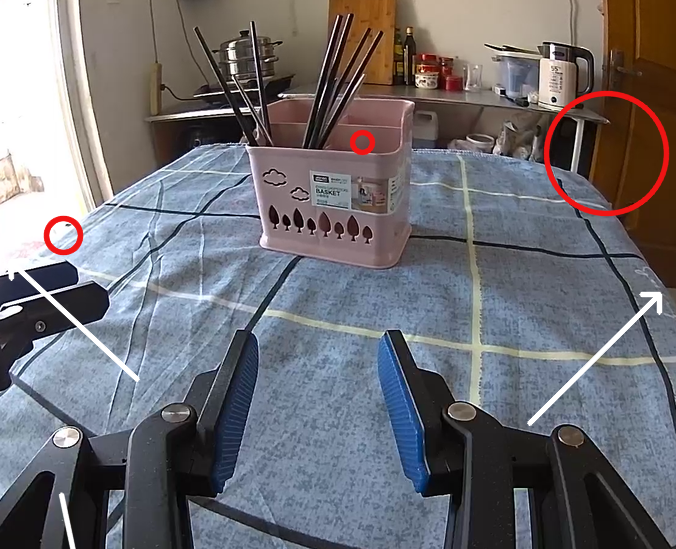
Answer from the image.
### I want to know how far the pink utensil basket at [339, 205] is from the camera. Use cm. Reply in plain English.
Looking through the camera, the pink utensil basket at [339, 205] is about 32.8 centimetres away.

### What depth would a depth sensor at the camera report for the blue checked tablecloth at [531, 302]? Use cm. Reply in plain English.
In camera coordinates, the blue checked tablecloth at [531, 302] has a depth of 28.3 centimetres.

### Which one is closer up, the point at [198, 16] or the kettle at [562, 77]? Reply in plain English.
Of the point at [198, 16] and the kettle at [562, 77], the one in front from the camera's view is the kettle at [562, 77].

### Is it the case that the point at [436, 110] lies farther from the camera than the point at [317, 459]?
Yes.

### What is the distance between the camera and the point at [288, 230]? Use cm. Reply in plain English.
In camera coordinates, the point at [288, 230] has a depth of 36.8 centimetres.

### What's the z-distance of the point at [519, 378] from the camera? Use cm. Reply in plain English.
The distance from the camera to the point at [519, 378] is 22.3 centimetres.

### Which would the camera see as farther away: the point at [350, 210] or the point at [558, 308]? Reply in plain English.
In terms of distance to the camera, between the point at [350, 210] and the point at [558, 308] the larger belongs to the point at [350, 210].

